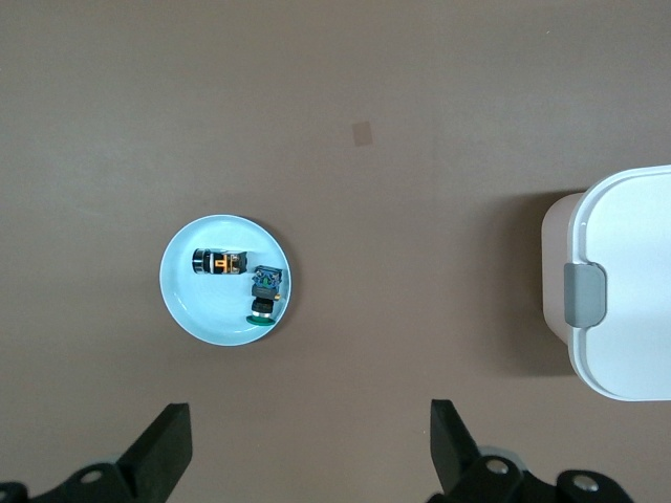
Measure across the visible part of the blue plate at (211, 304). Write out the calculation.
True size ≈ 18.5 cm
Edges: (177, 232), (272, 327)
Apparent size = sqrt((272 - 177)^2 + (327 - 232)^2) = 134 px
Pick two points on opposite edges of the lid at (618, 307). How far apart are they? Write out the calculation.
True size ≈ 22.6 cm
Edges: (618, 174), (618, 398)
Apparent size = 398 - 174 = 224 px
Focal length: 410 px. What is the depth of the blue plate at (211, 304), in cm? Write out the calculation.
Depth = focal length * true size / apparent size = 410 * 18.5 / 134 = 56.6 cm
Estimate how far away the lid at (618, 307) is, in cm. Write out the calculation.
Depth = focal length * true size / apparent size = 410 * 22.6 / 224 = 41.4 cm
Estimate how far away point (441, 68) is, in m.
0.52
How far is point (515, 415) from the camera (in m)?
0.58
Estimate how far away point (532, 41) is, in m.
0.51
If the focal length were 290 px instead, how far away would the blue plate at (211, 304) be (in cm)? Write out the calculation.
Depth = focal length * true size / apparent size = 290 * 18.5 / 134 = 40.0 cm
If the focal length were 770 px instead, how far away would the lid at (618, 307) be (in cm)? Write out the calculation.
Depth = focal length * true size / apparent size = 770 * 22.6 / 224 = 77.7 cm
